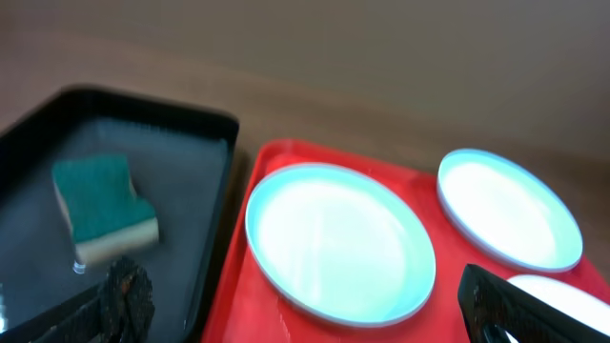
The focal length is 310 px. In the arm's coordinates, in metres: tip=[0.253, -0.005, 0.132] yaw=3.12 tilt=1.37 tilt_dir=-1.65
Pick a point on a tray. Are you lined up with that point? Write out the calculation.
Tray: at (253, 314)
Where the gripper would land, going straight down: below the image
Offset right in the image ≈ -0.001 m
Offset up in the image ≈ 0.060 m
Image right, in the arm's axes = (cos(yaw), sin(yaw)) = (cos(3.12), sin(3.12)) = (-1.000, 0.022)
Image up, in the arm's axes = (-sin(yaw), cos(yaw)) = (-0.022, -1.000)
Move = offset right × image right + offset up × image up = -0.001 × (-1.000, 0.022) + 0.060 × (-0.022, -1.000) = (0.000, -0.060) m
New position = tip + move = (0.253, -0.005) + (0.000, -0.060) = (0.253, -0.065) m
Distance to move = √(0.000² + (-0.060)²) = 0.060 m
Lined up (within 0.02 m)? 0.060 ≥ 0.02, so no
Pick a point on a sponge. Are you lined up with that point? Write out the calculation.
Sponge: at (111, 218)
Where the gripper would land, going straight down: below the image
Offset right in the image ≈ -0.117 m
Offset up in the image ≈ 0.101 m
Image right, in the arm's axes = (cos(yaw), sin(yaw)) = (cos(3.12), sin(3.12)) = (-1.000, 0.022)
Image up, in the arm's axes = (-sin(yaw), cos(yaw)) = (-0.022, -1.000)
Move = offset right × image right + offset up × image up = -0.117 × (-1.000, 0.022) + 0.101 × (-0.022, -1.000) = (0.115, -0.104) m
New position = tip + move = (0.253, -0.005) + (0.115, -0.104) = (0.368, -0.109) m
Distance to move = √(0.115² + (-0.104)²) = 0.155 m
Lined up (within 0.02 m)? 0.155 ≥ 0.02, so no
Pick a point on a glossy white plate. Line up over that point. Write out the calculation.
Glossy white plate: at (562, 295)
Where the gripper would land, going straight down: below the image
Offset right in the image ≈ 0.297 m
Offset up in the image ≈ 0.108 m
Image right, in the arm's axes = (cos(yaw), sin(yaw)) = (cos(3.12), sin(3.12)) = (-1.000, 0.022)
Image up, in the arm's axes = (-sin(yaw), cos(yaw)) = (-0.022, -1.000)
Move = offset right × image right + offset up × image up = 0.297 × (-1.000, 0.022) + 0.108 × (-0.022, -1.000) = (-0.299, -0.101) m
New position = tip + move = (0.253, -0.005) + (-0.299, -0.101) = (-0.046, -0.106) m
Distance to move = √((-0.299)² + (-0.101)²) = 0.316 m
Already lined up (within 0.02 m)? 0.316 ≥ 0.02, so no
